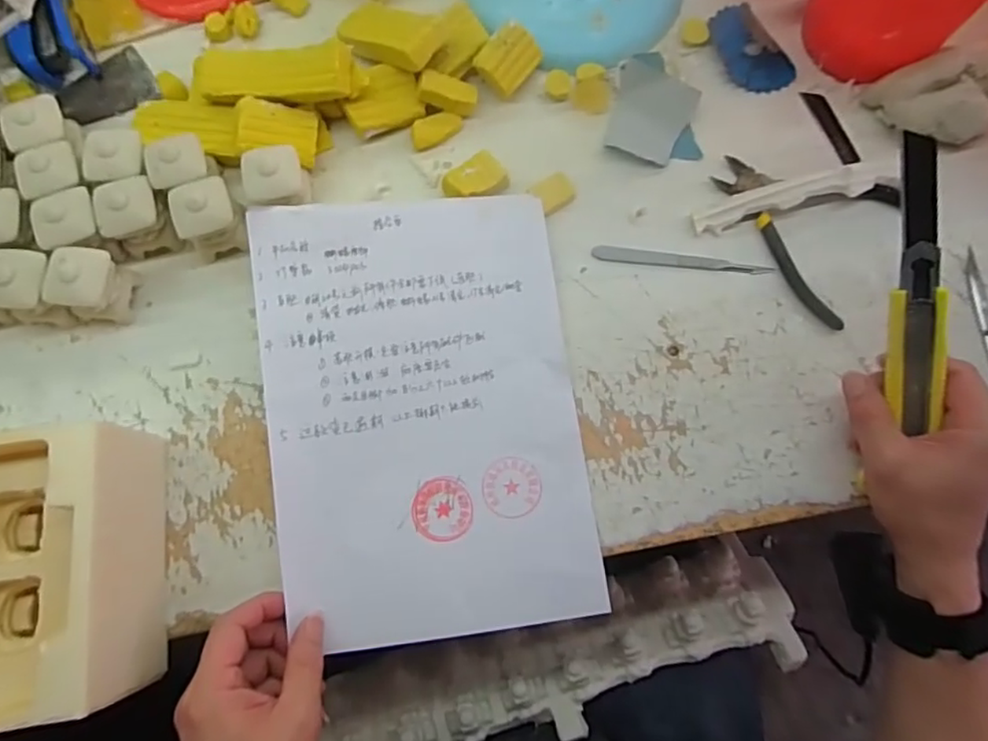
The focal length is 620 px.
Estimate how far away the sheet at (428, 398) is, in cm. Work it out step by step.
Edge pixels: (394, 204), (452, 637)
Real size: about 29.8 cm
Size in pixels = sqrt((452 - 394)^2 + (637 - 204)^2) = 437 px
Distance from the camera = focal length * real size / size in pixels = 620 * 29.8 / 437 = 42.3 cm
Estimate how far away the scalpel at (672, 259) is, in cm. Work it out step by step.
Edge pixels: (591, 252), (775, 270)
Real size: about 13.9 cm
Size in pixels = sqrt((775 - 591)^2 + (270 - 252)^2) = 185 px
Distance from the camera = focal length * real size / size in pixels = 620 * 13.9 / 185 = 46.6 cm
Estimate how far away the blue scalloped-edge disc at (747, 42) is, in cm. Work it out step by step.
Edge pixels: (717, 11), (777, 90)
Real size: about 8.1 cm
Size in pixels = sqrt((777 - 717)^2 + (90 - 11)^2) = 99 px
Distance from the camera = focal length * real size / size in pixels = 620 * 8.1 / 99 = 50.7 cm
